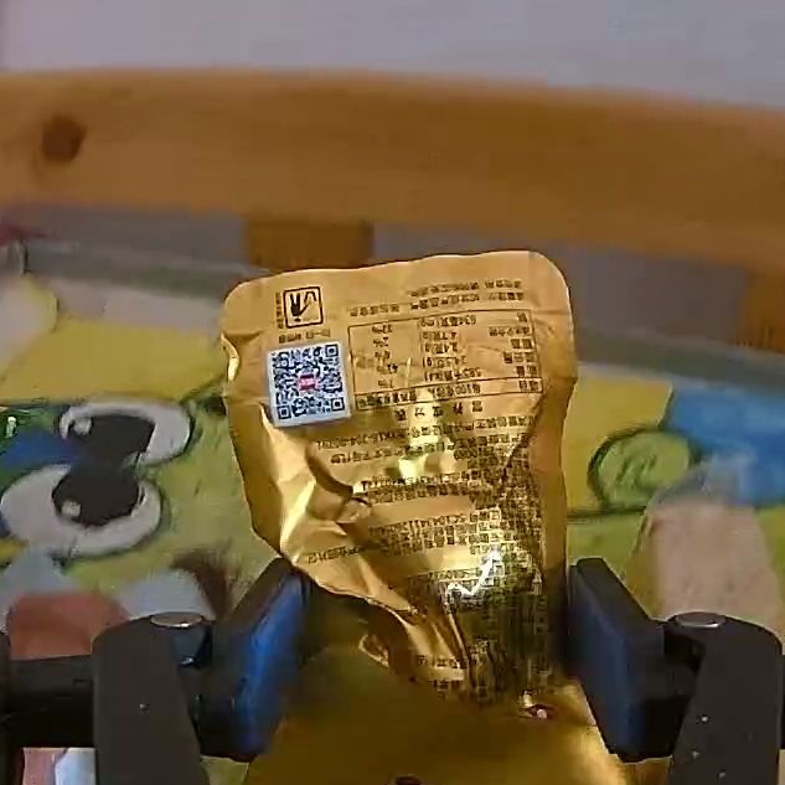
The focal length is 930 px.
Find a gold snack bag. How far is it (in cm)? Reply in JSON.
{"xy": [397, 402], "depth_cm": 14.2}
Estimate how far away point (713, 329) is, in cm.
32.1
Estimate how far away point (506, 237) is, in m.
0.328
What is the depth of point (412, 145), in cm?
32.4
